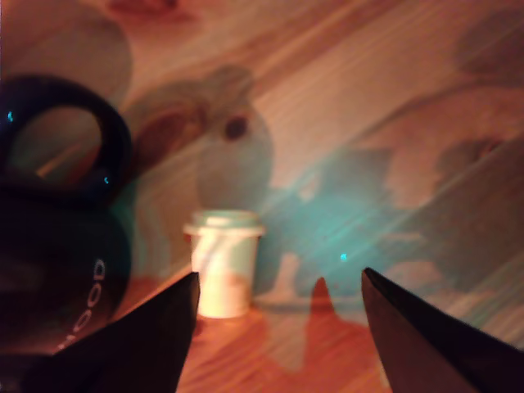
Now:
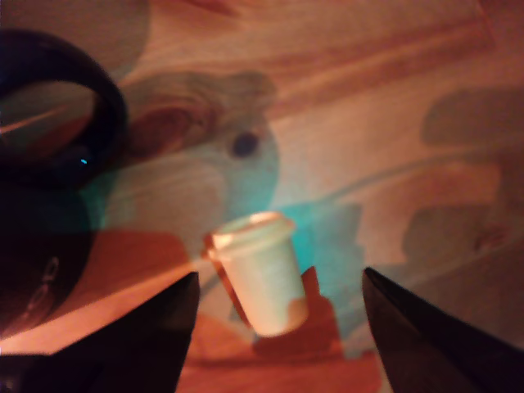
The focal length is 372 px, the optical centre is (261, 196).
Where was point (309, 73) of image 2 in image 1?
[275, 49]
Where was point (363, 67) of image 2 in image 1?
[324, 28]
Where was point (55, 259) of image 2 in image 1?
[100, 261]
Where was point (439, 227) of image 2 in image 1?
[434, 150]
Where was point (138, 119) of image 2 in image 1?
[141, 132]
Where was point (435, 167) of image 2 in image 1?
[415, 97]
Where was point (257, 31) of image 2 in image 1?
[220, 27]
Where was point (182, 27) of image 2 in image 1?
[156, 44]
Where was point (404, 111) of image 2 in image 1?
[372, 56]
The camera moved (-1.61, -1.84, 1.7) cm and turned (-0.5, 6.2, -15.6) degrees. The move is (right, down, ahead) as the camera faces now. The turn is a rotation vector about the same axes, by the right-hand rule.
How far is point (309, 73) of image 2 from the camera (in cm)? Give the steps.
Same point in image 1: (275, 49)
Lens distortion: small
With the camera's turn undone = (275, 49) rotated by (0.5, -6.2, 15.6) degrees = (275, 50)
Parallax in x = 275 - 309 = -34 px
Pixels from centre = 275 - 261 = 14 px
Depth = (focal length · move right - pixels from centre · move ahead) / parallax = (372 · (-1.61) - 14 · 1.7) / (-34) = (-598.92 - 23.8) / (-34) = -622.72 / (-34) = 18.3 cm
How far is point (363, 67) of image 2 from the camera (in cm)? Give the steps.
Same point in image 1: (324, 28)
Lens distortion: small
With the camera's turn undone = (324, 28) rotated by (0.5, -6.2, 15.6) degrees = (326, 45)
Parallax in x = 326 - 363 = -37 px
Pixels from centre = 326 - 261 = 65 px
Depth = (focal length · move right - pixels from centre · move ahead) / parallax = (372 · (-1.61) - 65 · 1.7) / (-37) = (-598.92 - 110.5) / (-37) = -709.42 / (-37) = 19.2 cm
